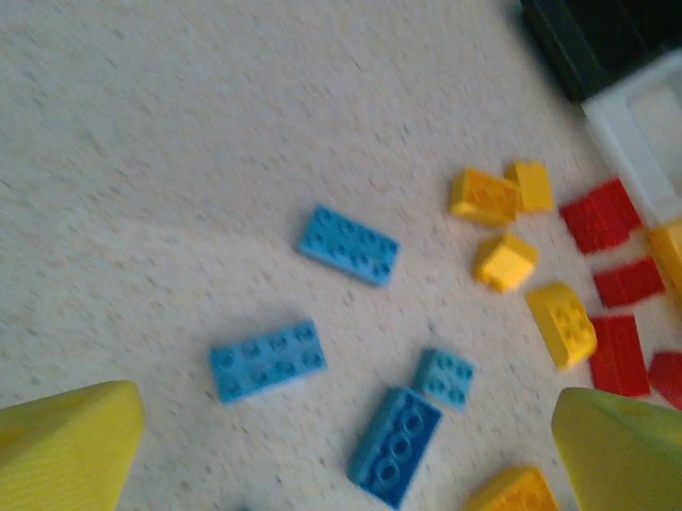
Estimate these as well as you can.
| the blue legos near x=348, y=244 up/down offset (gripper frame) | 4 centimeters down |
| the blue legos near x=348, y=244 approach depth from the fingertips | 18 centimeters |
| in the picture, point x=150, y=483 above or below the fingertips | below |
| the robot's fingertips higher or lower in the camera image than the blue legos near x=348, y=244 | lower |
